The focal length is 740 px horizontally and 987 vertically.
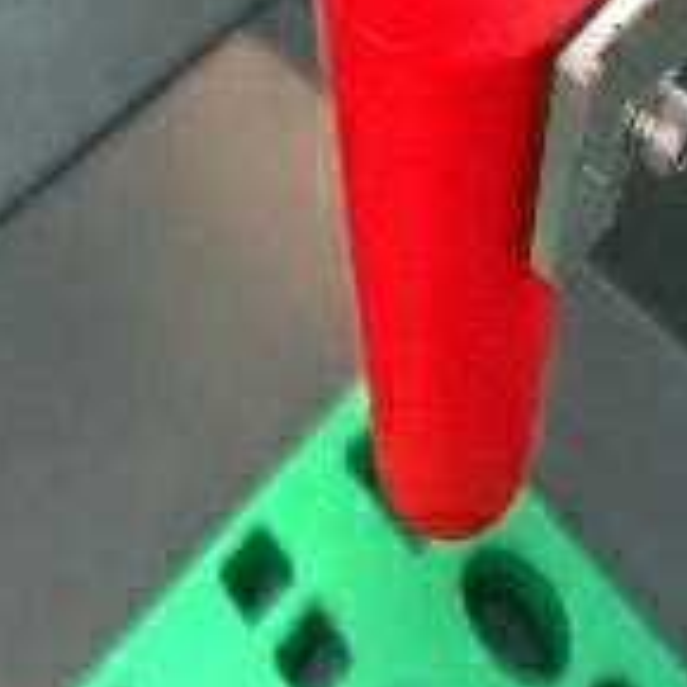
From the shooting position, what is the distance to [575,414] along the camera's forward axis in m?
0.42

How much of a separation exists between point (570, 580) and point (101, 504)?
0.25 metres

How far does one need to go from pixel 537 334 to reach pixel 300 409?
27.6cm

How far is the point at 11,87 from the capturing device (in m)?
0.49

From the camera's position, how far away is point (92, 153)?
51.8cm

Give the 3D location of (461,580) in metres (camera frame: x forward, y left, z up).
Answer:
(0.335, -0.054, -0.080)

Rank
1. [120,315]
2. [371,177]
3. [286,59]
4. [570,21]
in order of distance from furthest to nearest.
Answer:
[286,59] → [120,315] → [371,177] → [570,21]

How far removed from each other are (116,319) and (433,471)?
1.033 feet

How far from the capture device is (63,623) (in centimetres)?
39.1

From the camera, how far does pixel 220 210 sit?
492 mm

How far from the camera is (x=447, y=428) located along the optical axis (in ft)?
0.58

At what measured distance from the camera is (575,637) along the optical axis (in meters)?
0.32

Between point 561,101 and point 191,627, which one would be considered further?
point 191,627

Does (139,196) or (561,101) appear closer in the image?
(561,101)

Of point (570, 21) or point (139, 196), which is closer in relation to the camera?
point (570, 21)

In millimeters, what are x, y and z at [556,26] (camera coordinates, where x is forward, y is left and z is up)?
(106, -32, 36)

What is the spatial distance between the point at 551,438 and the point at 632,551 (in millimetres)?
62

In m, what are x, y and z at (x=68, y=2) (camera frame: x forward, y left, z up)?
(0.504, 0.183, 0.172)

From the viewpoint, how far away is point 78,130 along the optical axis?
51.6 cm

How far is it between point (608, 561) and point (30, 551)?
0.992 ft

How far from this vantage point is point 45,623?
39.2 cm

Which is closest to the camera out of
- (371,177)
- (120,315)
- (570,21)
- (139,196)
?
(570,21)

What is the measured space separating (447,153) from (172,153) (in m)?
0.42
